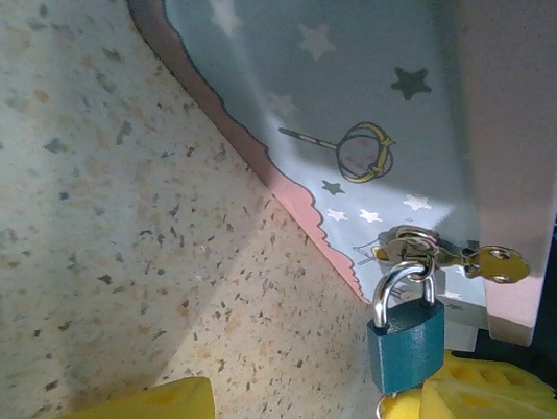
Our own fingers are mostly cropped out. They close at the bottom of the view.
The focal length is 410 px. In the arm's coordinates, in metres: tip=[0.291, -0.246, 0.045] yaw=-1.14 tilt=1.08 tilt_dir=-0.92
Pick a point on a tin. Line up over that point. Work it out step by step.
Tin: at (394, 125)
Spot straight below the gripper: (204, 360)
Offset right in the image ≈ 0.008 m
Offset up in the image ≈ 0.060 m
Image right, in the arm's axes = (cos(yaw), sin(yaw)) = (cos(-1.14), sin(-1.14)) = (0.418, -0.909)
Image up, in the arm's axes = (-sin(yaw), cos(yaw)) = (0.909, 0.418)
Move = offset right × image right + offset up × image up = 0.008 × (0.418, -0.909) + 0.060 × (0.909, 0.418) = (0.058, 0.018) m
New position = tip + move = (0.291, -0.246) + (0.058, 0.018) = (0.349, -0.228) m
Length of the move = √(0.058² + 0.018²) = 0.061 m
Lined up to begin with (within 0.02 m)? 0.061 ≥ 0.02, so no
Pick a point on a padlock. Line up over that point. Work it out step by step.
Padlock: at (406, 350)
Spot straight below the gripper: (204, 360)
Offset right in the image ≈ 0.038 m
Offset up in the image ≈ -0.003 m
Image right, in the arm's axes = (cos(yaw), sin(yaw)) = (cos(-1.14), sin(-1.14)) = (0.418, -0.909)
Image up, in the arm's axes = (-sin(yaw), cos(yaw)) = (0.909, 0.418)
Move = offset right × image right + offset up × image up = 0.038 × (0.418, -0.909) + (-0.003) × (0.909, 0.418) = (0.013, -0.036) m
New position = tip + move = (0.291, -0.246) + (0.013, -0.036) = (0.304, -0.282) m
Length of the move = √(0.013² + (-0.036)²) = 0.038 m
Lined up to begin with (within 0.02 m)? 0.038 ≥ 0.02, so no
